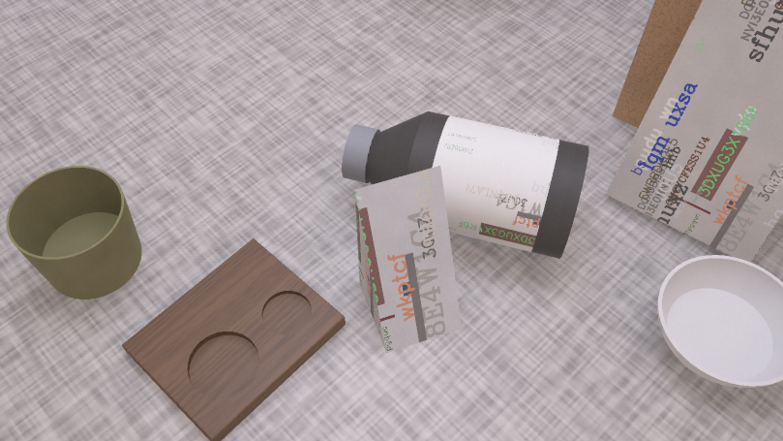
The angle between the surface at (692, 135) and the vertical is 27 degrees.
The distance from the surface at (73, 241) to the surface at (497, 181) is 9 inches.
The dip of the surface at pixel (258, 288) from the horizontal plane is 0 degrees.
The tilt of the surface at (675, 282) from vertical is 22 degrees.
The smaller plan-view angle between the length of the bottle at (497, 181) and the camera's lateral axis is 16 degrees.
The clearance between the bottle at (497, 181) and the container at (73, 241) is 4 inches.
